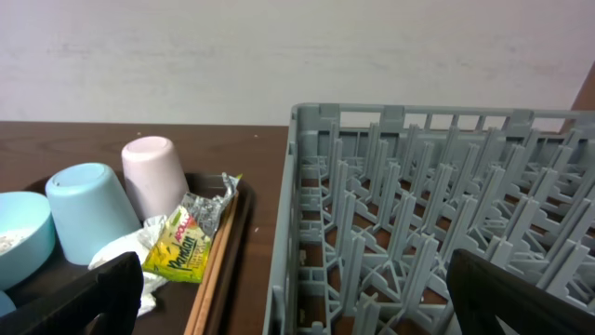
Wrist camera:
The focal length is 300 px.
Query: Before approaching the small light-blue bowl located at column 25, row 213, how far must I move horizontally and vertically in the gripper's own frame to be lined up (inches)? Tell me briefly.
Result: Shift 11.9 in to the left and 4.6 in down.
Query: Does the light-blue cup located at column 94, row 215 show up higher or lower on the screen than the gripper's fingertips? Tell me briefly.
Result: In the shot, the light-blue cup located at column 94, row 215 appears higher than the gripper's fingertips.
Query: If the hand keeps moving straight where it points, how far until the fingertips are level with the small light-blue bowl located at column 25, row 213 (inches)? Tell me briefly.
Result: Close to 8.2 in.
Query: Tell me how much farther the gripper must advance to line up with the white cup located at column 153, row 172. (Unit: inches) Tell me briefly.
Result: 8.9 in or so.
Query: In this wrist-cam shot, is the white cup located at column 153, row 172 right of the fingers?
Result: Nope
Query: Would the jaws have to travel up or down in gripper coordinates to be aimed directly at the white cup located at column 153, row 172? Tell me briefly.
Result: The gripper should go down.
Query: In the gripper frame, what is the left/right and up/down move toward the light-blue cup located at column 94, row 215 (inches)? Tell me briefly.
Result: You'd move 7.5 in to the left and 3.5 in down.
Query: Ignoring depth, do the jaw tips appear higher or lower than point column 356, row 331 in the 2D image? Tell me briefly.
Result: The jaw tips are higher in the 2D image.
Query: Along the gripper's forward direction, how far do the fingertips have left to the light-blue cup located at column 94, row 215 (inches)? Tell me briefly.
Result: Around 6.5 in forward.
